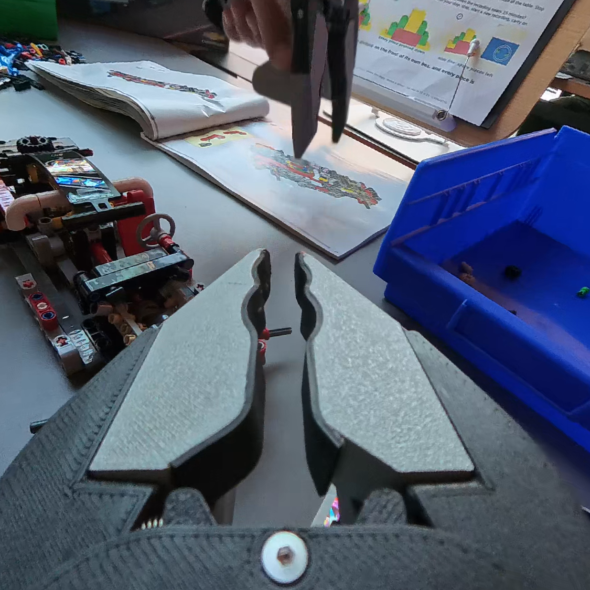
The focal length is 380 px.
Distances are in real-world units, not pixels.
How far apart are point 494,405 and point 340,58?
340 mm

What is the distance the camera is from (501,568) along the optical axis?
5.0cm

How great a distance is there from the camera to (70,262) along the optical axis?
23.0 cm

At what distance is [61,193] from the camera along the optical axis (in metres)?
0.196

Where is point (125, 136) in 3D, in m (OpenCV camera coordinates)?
(-0.184, -0.170, 0.409)

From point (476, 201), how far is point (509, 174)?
0.054m

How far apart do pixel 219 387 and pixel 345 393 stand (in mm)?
26

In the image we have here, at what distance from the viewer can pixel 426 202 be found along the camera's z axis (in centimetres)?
26.2

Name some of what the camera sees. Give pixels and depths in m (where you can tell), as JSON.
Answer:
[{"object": "half-built model", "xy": [63, 226]}, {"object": "blue bin", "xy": [569, 330], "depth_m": 0.309}]

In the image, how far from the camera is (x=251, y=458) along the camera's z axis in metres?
0.078

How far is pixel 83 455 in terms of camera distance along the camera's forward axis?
65 mm

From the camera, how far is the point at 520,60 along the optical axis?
0.430m

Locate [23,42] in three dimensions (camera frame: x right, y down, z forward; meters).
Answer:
(-0.409, -0.378, 0.562)

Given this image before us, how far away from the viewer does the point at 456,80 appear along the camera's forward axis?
1.491 ft
